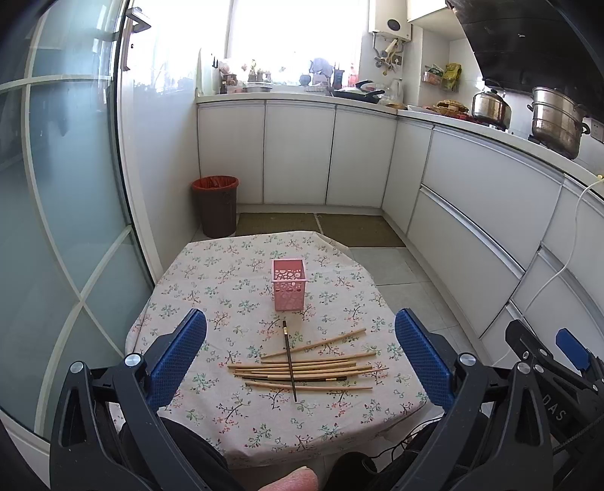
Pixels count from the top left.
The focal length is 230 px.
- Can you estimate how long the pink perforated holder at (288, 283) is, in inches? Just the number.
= 5.0
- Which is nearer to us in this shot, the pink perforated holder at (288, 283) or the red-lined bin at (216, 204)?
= pink perforated holder
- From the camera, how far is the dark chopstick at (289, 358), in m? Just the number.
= 0.421
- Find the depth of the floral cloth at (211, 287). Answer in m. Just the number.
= 0.585
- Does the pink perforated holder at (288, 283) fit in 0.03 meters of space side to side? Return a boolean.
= False
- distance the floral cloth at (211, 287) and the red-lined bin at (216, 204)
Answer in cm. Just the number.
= 67.6
